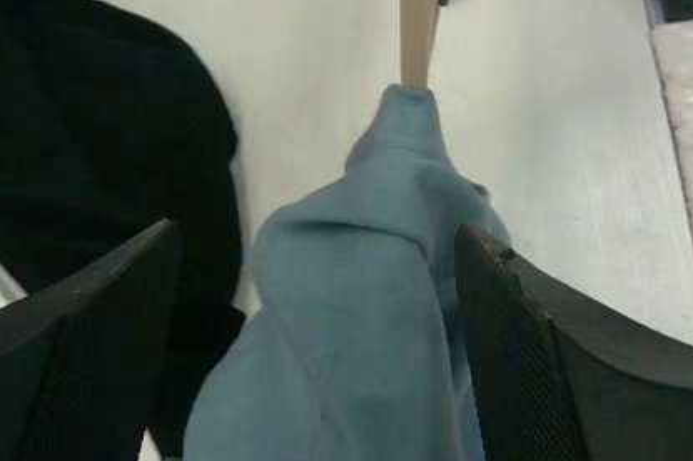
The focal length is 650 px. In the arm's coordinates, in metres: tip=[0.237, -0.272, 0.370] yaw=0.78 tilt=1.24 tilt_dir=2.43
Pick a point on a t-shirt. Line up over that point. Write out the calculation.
T-shirt: at (359, 341)
Spot straight below the gripper: (324, 282)
Offset right in the picture ≈ 0.009 m
Offset up in the picture ≈ -0.014 m
Picture right, in the arm's axes = (cos(yaw), sin(yaw)) = (cos(0.78), sin(0.78)) = (0.711, 0.703)
Picture up, in the arm's axes = (-sin(yaw), cos(yaw)) = (-0.703, 0.711)
Move = offset right * picture right + offset up * picture up = 0.009 * (0.711, 0.703) + (-0.014) * (-0.703, 0.711) = (0.016, -0.004) m
Target = tip + move = (0.237, -0.272) + (0.016, -0.004) = (0.253, -0.276) m
Distance to move = sqrt(0.016^2 + (-0.004)^2) = 0.016 m
Lined up to begin with (within 0.02 m)? 0.016 < 0.02, so yes
